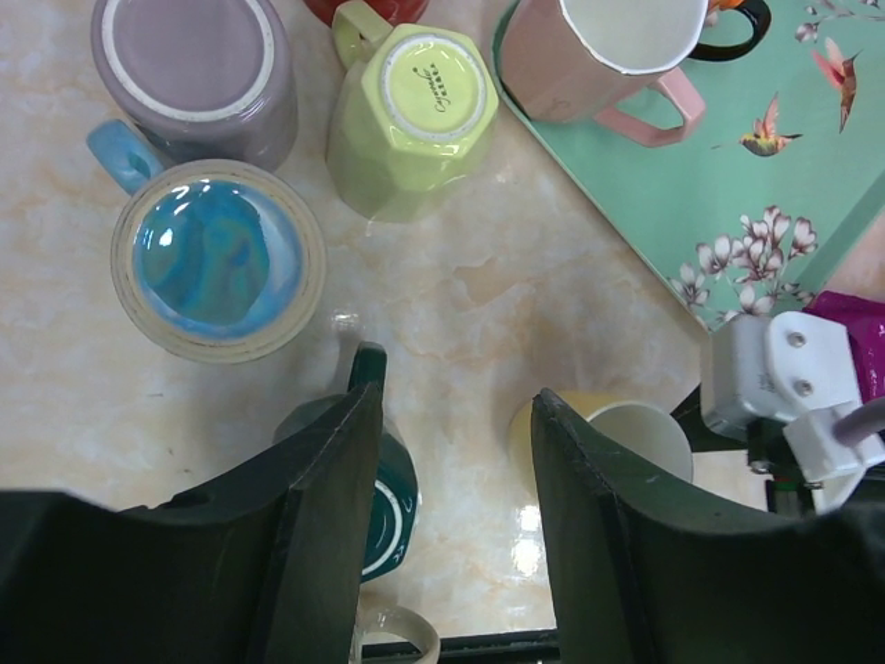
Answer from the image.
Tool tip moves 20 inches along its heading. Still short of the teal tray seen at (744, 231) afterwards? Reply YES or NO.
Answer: NO
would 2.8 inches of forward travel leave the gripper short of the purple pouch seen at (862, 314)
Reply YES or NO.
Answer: YES
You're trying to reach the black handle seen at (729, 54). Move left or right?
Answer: right
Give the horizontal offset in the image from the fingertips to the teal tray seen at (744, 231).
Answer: right by 8.7 inches
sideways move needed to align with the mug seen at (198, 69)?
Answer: left by 4.5 inches
